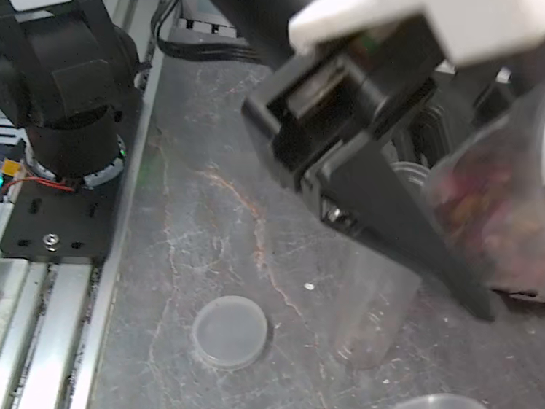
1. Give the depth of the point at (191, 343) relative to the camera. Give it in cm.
41.8 centimeters.
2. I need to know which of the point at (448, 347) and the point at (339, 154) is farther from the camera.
The point at (448, 347).
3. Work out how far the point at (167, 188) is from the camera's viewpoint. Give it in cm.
51.7 centimeters.
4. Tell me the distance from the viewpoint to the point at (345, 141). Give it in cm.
16.4 centimeters.
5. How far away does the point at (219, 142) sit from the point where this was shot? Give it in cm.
56.2 centimeters.
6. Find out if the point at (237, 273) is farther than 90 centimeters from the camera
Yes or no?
No.
